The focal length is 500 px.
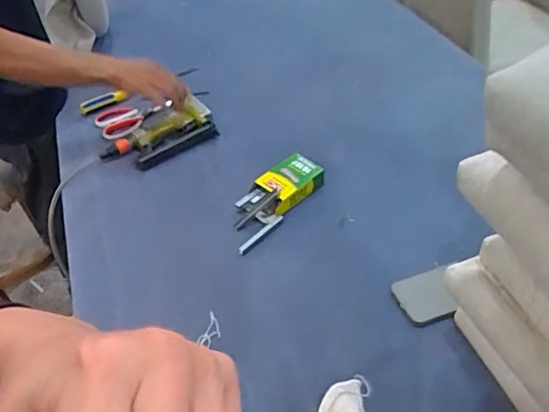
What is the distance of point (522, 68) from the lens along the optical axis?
39.4 cm

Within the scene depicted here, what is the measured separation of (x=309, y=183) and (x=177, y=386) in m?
0.77

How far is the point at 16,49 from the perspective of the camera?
86.6 cm

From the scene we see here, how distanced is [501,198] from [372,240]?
0.36m

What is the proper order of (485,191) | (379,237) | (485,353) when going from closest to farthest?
(485,191), (485,353), (379,237)

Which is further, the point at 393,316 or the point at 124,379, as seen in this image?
the point at 393,316

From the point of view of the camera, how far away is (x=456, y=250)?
803 mm

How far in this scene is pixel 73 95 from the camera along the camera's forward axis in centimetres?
113.5

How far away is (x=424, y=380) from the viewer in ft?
2.19

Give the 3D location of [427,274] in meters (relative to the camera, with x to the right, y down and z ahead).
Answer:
(0.235, 0.106, 0.770)

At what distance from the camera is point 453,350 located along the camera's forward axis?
0.69 m

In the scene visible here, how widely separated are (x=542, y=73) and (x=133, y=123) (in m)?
0.92

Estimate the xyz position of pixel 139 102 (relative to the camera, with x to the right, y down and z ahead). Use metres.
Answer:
(-0.314, -0.241, 1.162)

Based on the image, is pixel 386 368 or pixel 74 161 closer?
pixel 386 368

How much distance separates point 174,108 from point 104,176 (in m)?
0.21

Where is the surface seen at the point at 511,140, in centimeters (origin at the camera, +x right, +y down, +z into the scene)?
(19.3, -5.3, 40.9)

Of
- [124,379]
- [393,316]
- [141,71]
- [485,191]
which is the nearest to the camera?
[124,379]

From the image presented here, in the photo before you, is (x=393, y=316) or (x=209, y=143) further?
(x=209, y=143)

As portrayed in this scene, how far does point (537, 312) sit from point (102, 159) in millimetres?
854

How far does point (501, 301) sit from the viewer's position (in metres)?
0.60

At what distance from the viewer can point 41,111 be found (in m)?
1.09

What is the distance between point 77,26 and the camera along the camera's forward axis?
4.120 ft

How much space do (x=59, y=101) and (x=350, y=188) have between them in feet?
2.19
